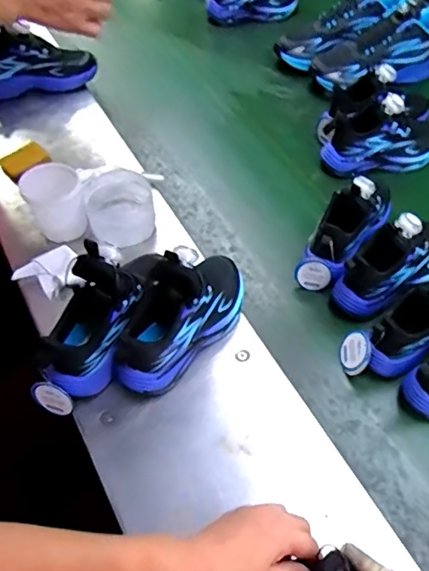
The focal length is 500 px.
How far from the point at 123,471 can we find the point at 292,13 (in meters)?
1.118

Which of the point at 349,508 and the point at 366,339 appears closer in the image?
the point at 349,508

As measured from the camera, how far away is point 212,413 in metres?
0.552

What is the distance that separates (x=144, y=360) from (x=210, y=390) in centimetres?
8.8

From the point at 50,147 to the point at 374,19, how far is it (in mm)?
649

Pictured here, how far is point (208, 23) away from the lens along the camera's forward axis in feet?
3.908

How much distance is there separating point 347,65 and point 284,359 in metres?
0.622

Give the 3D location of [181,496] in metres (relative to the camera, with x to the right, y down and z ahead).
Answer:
(-0.036, 0.226, 0.514)

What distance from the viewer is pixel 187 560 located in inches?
13.10

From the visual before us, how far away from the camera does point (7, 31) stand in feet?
2.969

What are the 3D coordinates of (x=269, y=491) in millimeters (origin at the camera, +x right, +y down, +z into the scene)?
(58, 219, 505)

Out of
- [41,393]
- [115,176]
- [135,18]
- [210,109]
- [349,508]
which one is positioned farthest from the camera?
[135,18]

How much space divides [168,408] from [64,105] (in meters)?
0.650

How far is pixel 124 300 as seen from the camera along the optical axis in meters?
0.563

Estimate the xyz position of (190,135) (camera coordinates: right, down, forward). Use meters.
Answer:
(-0.039, -0.256, 0.916)

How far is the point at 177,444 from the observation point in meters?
0.538

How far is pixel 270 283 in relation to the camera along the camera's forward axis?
715 millimetres

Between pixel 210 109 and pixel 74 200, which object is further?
pixel 210 109

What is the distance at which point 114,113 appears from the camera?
3.131ft

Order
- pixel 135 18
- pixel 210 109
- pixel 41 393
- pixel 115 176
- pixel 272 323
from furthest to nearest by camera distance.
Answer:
pixel 135 18, pixel 210 109, pixel 115 176, pixel 272 323, pixel 41 393

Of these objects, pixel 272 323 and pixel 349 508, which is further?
pixel 272 323

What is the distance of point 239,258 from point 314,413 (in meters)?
0.264

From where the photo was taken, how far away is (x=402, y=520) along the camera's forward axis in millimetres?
490
